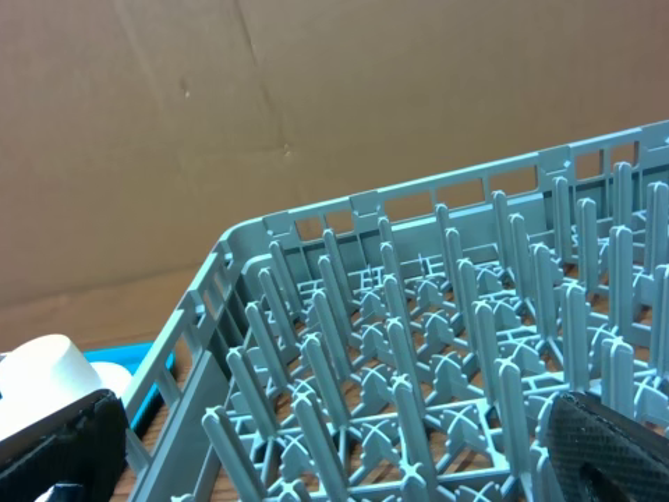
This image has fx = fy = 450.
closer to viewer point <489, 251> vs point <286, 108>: Point <489, 251>.
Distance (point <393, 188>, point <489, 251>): 116 millimetres.
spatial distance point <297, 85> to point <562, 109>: 323 millimetres.
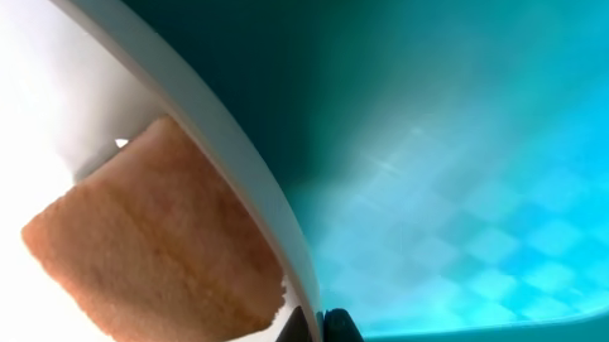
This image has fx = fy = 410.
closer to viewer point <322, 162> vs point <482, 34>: Point <482, 34>.
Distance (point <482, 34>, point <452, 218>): 52 millimetres.
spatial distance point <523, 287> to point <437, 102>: 75 millimetres.
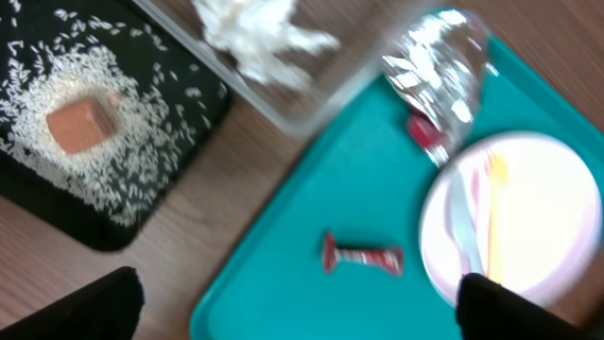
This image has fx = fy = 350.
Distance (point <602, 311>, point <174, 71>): 525 millimetres.
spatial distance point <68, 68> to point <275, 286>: 272 millimetres.
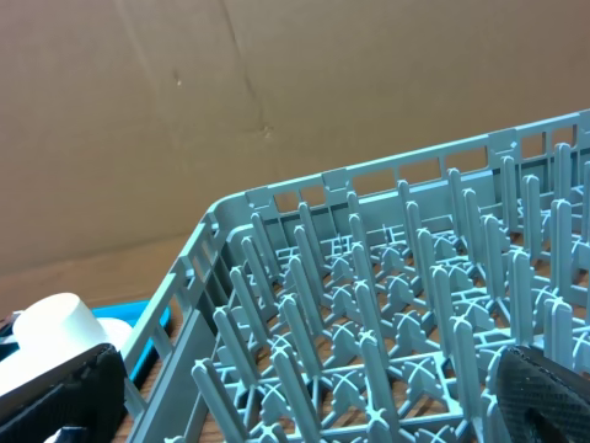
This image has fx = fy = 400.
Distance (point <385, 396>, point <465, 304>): 144 millimetres.
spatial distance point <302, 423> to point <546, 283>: 246 millimetres.
